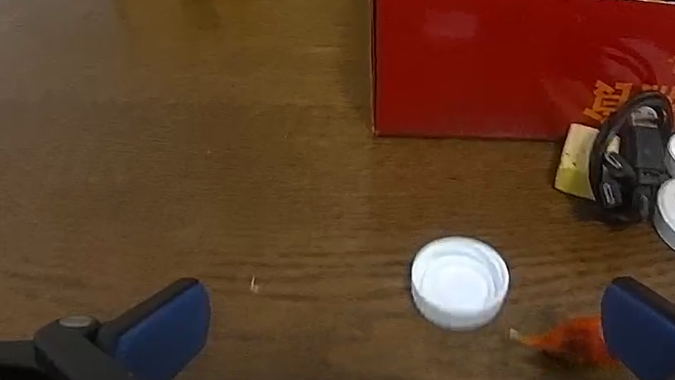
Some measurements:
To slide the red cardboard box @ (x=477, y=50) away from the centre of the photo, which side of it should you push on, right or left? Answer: Left.
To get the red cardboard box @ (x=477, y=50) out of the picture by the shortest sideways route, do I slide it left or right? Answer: Right.
